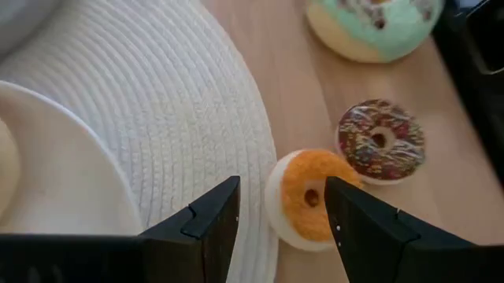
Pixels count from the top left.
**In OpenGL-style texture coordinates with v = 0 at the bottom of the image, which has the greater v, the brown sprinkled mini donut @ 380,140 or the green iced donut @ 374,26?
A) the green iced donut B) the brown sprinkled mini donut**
A

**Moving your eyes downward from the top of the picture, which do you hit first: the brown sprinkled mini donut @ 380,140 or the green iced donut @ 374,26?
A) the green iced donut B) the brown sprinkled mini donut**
A

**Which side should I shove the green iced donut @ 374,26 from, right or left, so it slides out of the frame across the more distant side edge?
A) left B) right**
B

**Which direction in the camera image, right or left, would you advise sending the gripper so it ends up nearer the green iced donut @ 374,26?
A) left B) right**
B

